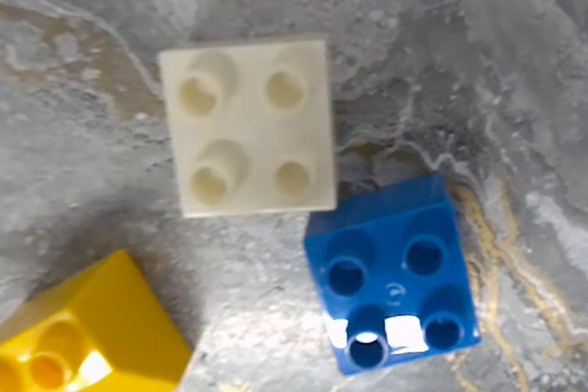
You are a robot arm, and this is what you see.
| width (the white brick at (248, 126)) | 3.2 centimeters |
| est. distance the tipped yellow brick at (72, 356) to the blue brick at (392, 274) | 6.6 centimeters |
